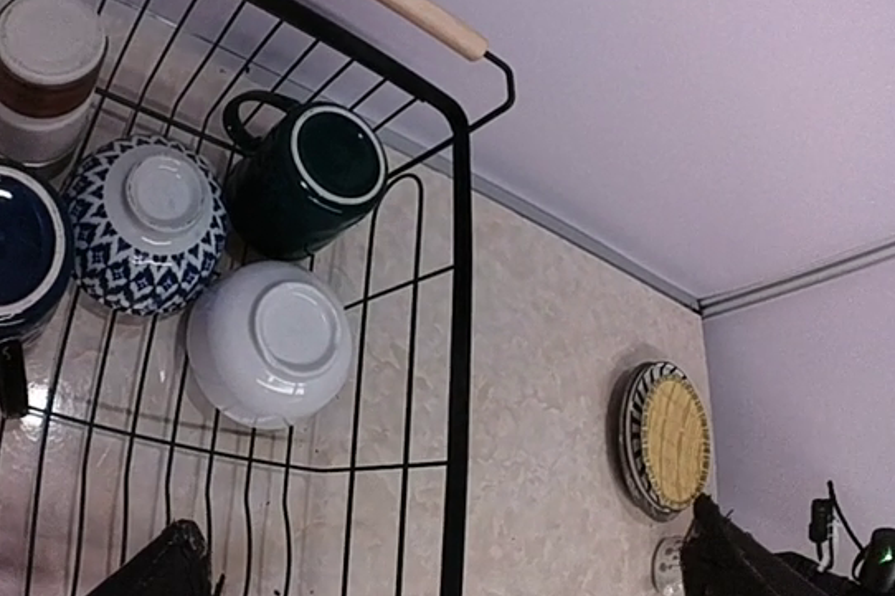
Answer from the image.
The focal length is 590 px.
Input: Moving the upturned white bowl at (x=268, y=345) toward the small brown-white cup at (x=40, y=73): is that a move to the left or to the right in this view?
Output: left
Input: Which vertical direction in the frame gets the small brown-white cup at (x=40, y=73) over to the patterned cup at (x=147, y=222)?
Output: down
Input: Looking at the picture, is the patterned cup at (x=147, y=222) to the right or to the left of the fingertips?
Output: left
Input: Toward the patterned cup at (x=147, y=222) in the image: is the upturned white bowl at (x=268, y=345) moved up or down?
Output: up
